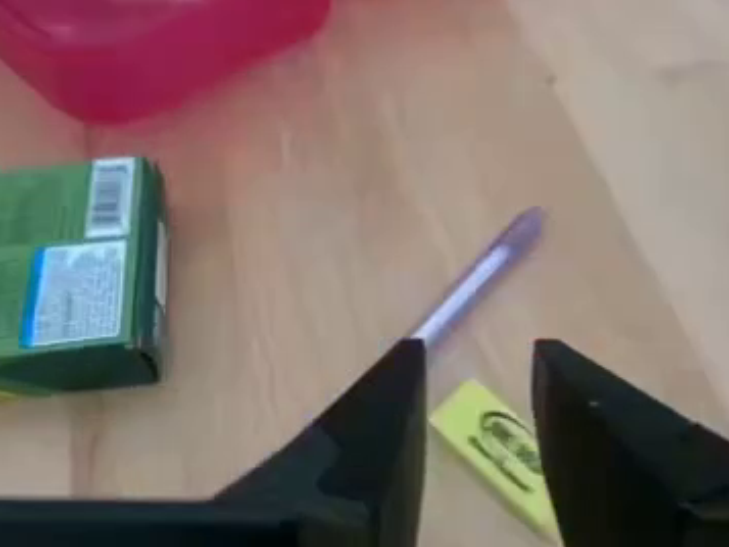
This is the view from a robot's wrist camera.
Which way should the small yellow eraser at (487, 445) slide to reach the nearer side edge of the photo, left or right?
right
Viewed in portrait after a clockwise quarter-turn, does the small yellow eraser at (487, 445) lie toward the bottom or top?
bottom
